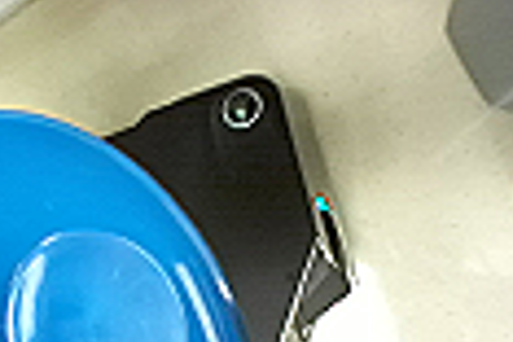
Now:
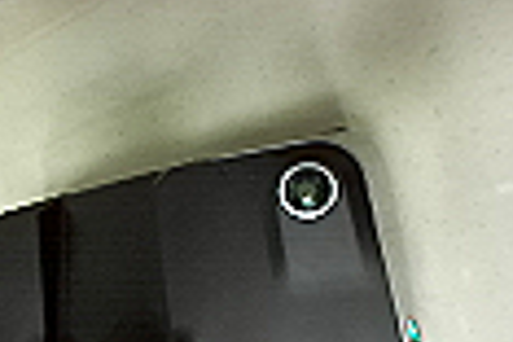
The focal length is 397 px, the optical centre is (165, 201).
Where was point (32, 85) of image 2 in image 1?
[38, 86]
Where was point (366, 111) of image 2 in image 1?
[303, 82]
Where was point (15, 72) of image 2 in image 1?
[24, 77]
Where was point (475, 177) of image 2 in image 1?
[386, 123]
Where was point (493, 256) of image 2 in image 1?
[404, 182]
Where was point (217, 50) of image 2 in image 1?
[188, 46]
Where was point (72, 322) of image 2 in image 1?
hidden
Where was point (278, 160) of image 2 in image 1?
[222, 91]
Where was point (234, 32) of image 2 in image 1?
[201, 31]
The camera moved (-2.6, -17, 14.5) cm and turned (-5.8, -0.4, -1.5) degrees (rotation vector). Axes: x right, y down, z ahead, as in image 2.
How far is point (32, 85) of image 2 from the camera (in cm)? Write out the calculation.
Same point in image 1: (38, 86)
Lens distortion: small
Corrected for the turn = (38, 86) rotated by (5.8, 0.4, 1.5) degrees = (40, 38)
Shift in y = 38 - 85 = -47 px
Pixels from centre = 38 - 201 = -163 px
Depth = (focal length * move down - pixels from centre * move ahead) / shift = (397 * (-17) - (-163) * 14.5) / (-47) = (-6749 - (-2363.5)) / (-47) = -4385.5 / (-47) = 93.3 cm
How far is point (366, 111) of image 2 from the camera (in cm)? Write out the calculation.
Same point in image 1: (303, 82)
Lens distortion: small
Corrected for the turn = (303, 82) rotated by (5.8, 0.4, 1.5) degrees = (315, 40)
Shift in y = 40 - 111 = -71 px
Pixels from centre = 40 - 201 = -161 px
Depth = (focal length * move down - pixels from centre * move ahead) / shift = (397 * (-17) - (-161) * 14.5) / (-71) = (-6749 - (-2334.5)) / (-71) = -4414.5 / (-71) = 62.2 cm
